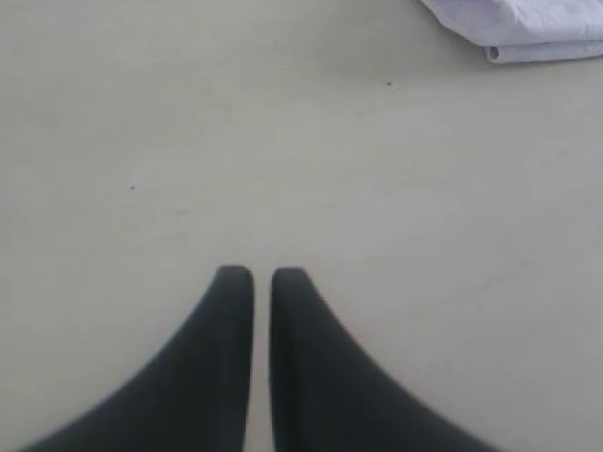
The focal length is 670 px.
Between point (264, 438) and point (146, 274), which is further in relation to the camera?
point (146, 274)

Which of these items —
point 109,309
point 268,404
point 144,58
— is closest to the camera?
point 268,404

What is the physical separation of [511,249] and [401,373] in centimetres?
9.8

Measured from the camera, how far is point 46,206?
30.2 cm

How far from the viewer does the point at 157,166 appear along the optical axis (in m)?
0.329

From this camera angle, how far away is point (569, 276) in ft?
1.152

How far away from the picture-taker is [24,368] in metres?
0.261

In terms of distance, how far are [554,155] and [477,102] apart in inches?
2.13

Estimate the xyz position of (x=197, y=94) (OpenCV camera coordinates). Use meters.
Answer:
(-0.057, -0.072, 0.364)

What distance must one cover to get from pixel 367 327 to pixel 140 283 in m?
0.101

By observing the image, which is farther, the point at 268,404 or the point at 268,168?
the point at 268,168

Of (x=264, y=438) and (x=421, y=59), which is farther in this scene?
(x=421, y=59)

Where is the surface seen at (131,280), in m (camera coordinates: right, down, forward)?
(-0.073, 0.023, 0.291)

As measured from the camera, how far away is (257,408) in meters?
0.106

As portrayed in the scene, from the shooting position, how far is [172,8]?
401 mm

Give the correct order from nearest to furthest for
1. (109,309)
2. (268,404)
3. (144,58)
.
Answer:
(268,404), (109,309), (144,58)

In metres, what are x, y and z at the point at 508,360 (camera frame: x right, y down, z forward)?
(0.092, 0.059, 0.315)

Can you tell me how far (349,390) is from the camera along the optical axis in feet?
0.248

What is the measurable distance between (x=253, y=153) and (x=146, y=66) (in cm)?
8.2

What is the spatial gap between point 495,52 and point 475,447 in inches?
16.37

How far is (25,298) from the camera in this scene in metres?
0.276

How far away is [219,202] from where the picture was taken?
325 mm

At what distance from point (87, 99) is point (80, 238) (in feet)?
0.282
